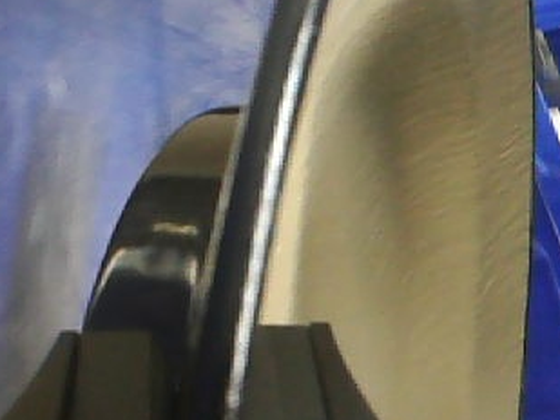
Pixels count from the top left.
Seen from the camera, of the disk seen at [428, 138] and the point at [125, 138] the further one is the point at [125, 138].
